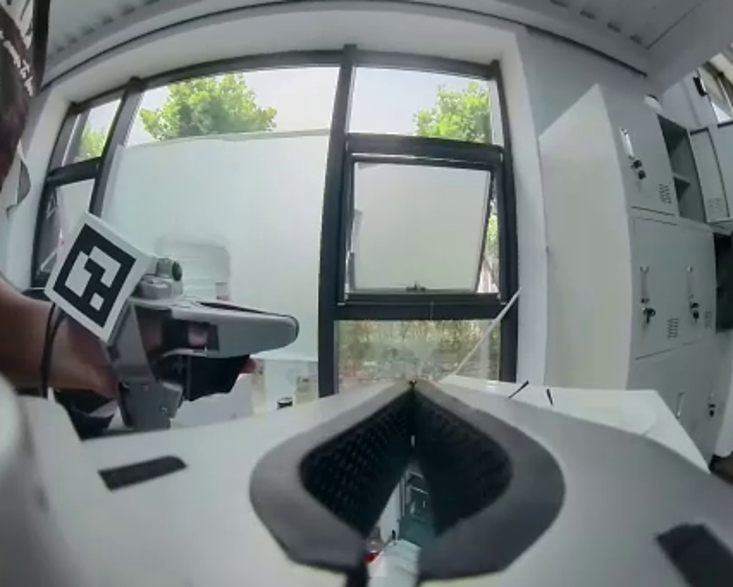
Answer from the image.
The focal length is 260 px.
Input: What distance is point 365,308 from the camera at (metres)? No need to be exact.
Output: 1.23
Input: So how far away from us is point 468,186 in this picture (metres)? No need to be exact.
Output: 1.29
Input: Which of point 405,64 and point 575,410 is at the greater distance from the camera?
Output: point 405,64
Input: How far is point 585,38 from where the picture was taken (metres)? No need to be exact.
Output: 0.76
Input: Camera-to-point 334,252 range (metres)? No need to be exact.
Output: 1.19
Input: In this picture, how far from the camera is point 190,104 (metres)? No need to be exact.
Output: 1.29
